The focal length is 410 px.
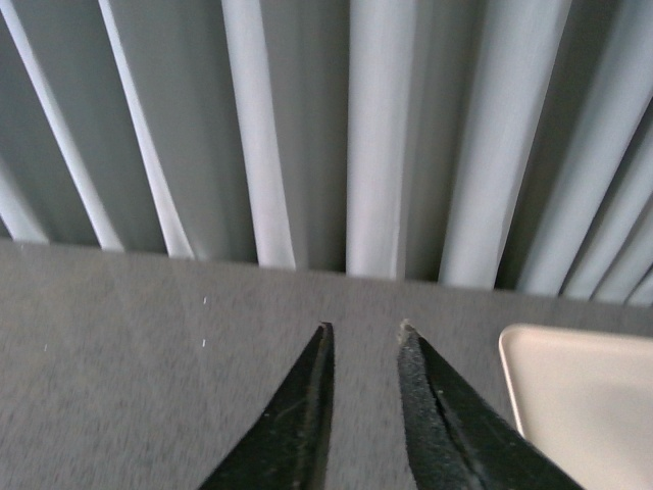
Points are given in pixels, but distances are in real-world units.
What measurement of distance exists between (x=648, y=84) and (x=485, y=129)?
0.139 meters

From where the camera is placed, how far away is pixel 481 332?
48.3 centimetres

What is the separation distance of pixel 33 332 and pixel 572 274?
67.5 cm

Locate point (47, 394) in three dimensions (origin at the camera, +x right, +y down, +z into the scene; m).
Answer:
(-0.282, 0.145, 0.409)

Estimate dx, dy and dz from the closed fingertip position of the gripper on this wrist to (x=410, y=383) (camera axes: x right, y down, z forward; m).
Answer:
(0.009, 0.007, -0.014)

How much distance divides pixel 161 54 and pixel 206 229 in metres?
0.232

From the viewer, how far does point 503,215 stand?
18.49 inches

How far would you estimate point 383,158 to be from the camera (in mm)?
444

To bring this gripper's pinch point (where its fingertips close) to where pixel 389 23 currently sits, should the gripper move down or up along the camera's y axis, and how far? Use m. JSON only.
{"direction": "up", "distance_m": 0.223}

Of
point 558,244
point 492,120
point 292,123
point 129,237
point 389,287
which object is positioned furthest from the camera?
point 129,237

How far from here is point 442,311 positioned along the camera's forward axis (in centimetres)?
51.7

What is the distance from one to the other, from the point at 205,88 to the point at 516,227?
420 millimetres

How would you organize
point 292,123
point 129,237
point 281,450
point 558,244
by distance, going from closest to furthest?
point 281,450, point 292,123, point 558,244, point 129,237

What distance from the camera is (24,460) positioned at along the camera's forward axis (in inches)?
13.81

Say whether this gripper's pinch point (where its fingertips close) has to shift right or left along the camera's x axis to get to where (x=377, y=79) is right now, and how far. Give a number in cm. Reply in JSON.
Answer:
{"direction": "right", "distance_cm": 4.1}

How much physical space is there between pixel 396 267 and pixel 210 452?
0.315m

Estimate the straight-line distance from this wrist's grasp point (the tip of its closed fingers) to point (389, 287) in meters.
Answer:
0.466

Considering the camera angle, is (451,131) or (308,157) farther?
(308,157)

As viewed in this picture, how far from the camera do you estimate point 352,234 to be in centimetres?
52.9

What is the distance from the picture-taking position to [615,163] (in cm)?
40.9

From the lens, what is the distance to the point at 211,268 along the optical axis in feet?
1.962

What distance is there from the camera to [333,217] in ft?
1.806

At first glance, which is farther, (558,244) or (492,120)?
(558,244)

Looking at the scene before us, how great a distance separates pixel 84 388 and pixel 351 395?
27.5 centimetres

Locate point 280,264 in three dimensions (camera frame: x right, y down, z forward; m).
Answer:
(-0.066, 0.020, 0.590)

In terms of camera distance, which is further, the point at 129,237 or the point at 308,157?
the point at 129,237

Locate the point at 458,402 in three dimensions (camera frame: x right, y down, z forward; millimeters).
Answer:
(23, 27, 71)
